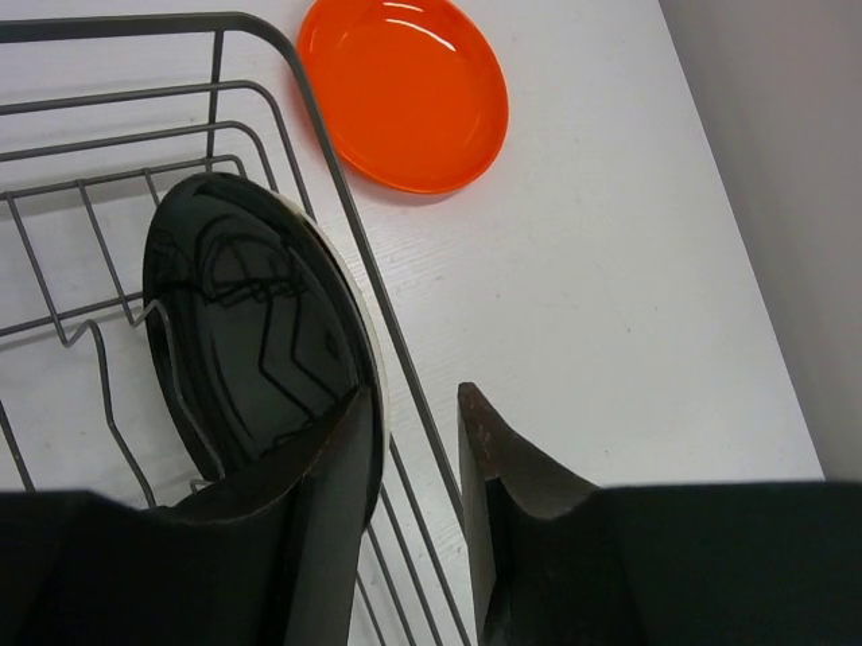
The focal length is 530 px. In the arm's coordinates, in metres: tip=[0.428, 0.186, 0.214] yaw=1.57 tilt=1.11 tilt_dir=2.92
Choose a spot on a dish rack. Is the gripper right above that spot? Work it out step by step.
Dish rack: at (441, 625)
Where the gripper would land: (302, 414)
Offset right in the picture: about 0.092 m
Offset up in the picture: about -0.131 m
Picture right, in the arm's axes = (cos(yaw), sin(yaw)) = (cos(1.57), sin(1.57)) = (0.001, 1.000)
Picture up, in the arm's axes = (-sin(yaw), cos(yaw)) = (-1.000, 0.001)
Move = offset right * picture right + offset up * picture up = 0.092 * (0.001, 1.000) + (-0.131) * (-1.000, 0.001) = (0.131, 0.092) m
New position = tip + move = (0.428, 0.186) + (0.131, 0.092) = (0.559, 0.278) m
Length of the move = sqrt(0.131^2 + 0.092^2) = 0.160 m
Lined up (within 0.02 m)? 0.160 >= 0.02, so no
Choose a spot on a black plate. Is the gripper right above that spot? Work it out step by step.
Black plate: at (220, 255)
Where the gripper would land: (302, 414)
Offset right in the picture: about -0.052 m
Offset up in the picture: about 0.052 m
Picture right, in the arm's axes = (cos(yaw), sin(yaw)) = (cos(1.57), sin(1.57)) = (0.001, 1.000)
Picture up, in the arm's axes = (-sin(yaw), cos(yaw)) = (-1.000, 0.001)
Move = offset right * picture right + offset up * picture up = -0.052 * (0.001, 1.000) + 0.052 * (-1.000, 0.001) = (-0.052, -0.052) m
New position = tip + move = (0.428, 0.186) + (-0.052, -0.052) = (0.376, 0.134) m
Length of the move = sqrt((-0.052)^2 + (-0.052)^2) = 0.074 m
Lined up (within 0.02 m)? 0.074 >= 0.02, so no
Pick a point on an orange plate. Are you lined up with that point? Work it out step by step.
Orange plate: at (406, 74)
Where the gripper would land: (302, 414)
Offset right in the picture: about 0.060 m
Offset up in the picture: about 0.232 m
Picture right, in the arm's axes = (cos(yaw), sin(yaw)) = (cos(1.57), sin(1.57)) = (0.001, 1.000)
Picture up, in the arm's axes = (-sin(yaw), cos(yaw)) = (-1.000, 0.001)
Move = offset right * picture right + offset up * picture up = 0.060 * (0.001, 1.000) + 0.232 * (-1.000, 0.001) = (-0.232, 0.060) m
New position = tip + move = (0.428, 0.186) + (-0.232, 0.060) = (0.196, 0.246) m
Length of the move = sqrt((-0.232)^2 + 0.060^2) = 0.240 m
Lined up (within 0.02 m)? 0.240 >= 0.02, so no
